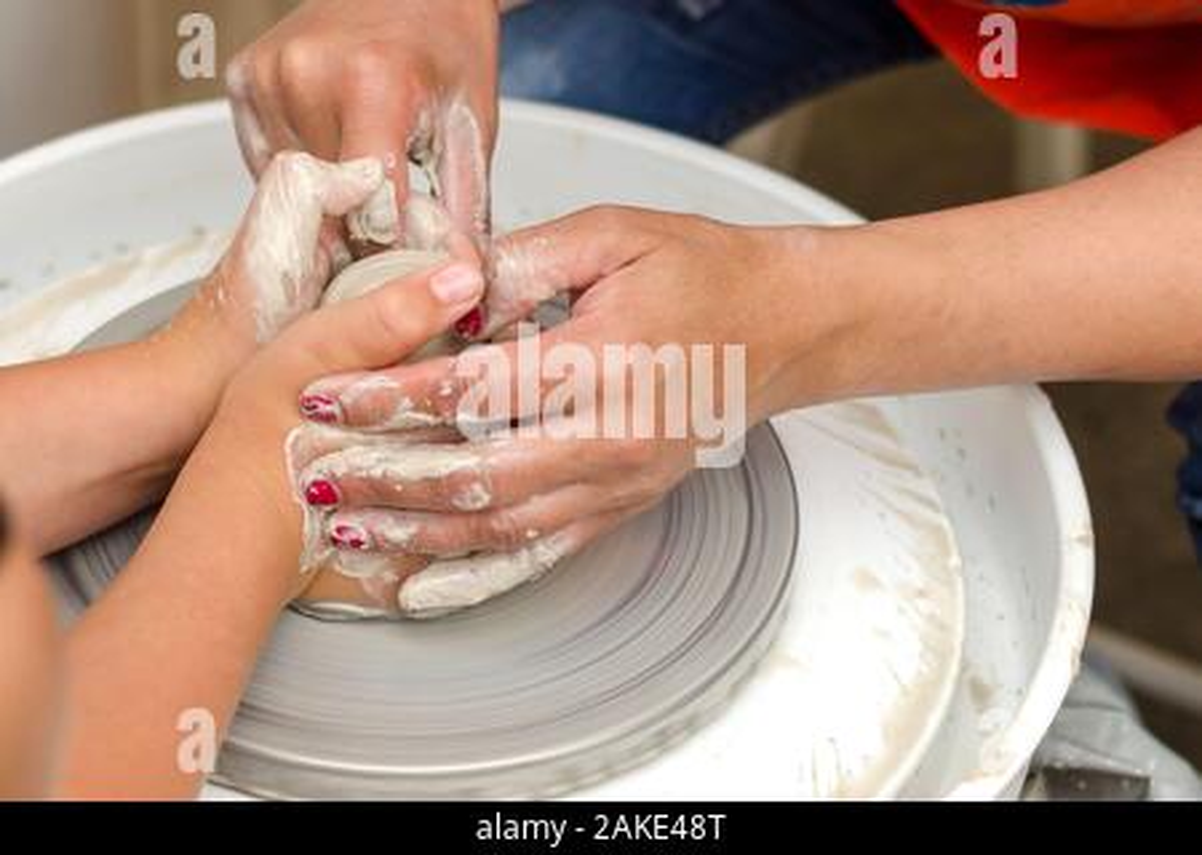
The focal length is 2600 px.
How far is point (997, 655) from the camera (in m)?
1.06
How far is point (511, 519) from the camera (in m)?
0.96
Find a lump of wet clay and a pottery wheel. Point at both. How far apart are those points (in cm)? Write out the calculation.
Lump of wet clay: at (396, 570), depth ≈ 97.7 cm
Pottery wheel: at (511, 653), depth ≈ 97.3 cm
Gap across the image ≈ 5.3 cm
Depth gap = 97.7 - 97.3 = 0.4 cm
Total distance = √(gap across the image² + depth gap²) = √(5.3² + 0.4²) = 5.3 cm
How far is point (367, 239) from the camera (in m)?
1.02
